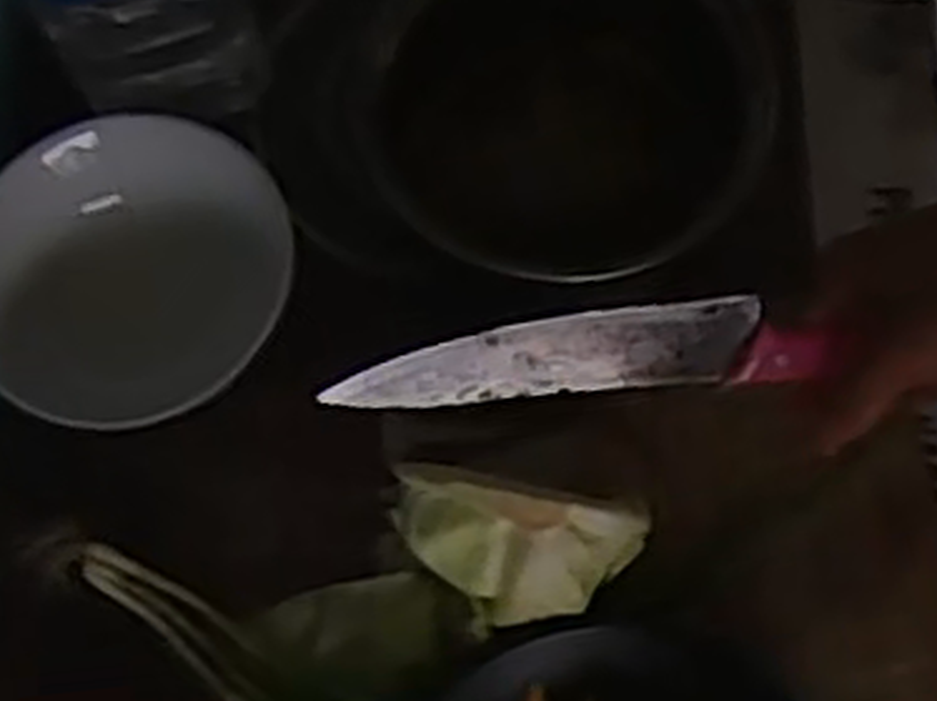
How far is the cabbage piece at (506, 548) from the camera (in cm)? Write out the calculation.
Edges: (393, 506), (638, 557)
Actual span ~ 11.0 cm
Span in pixels = sqrt((638 - 393)**2 + (557 - 506)**2) = 250 px
Focal length ~ 1440 px
Depth = focal length * actual span / span in pixels = 1440 * 11.0 / 250 = 63.4 cm
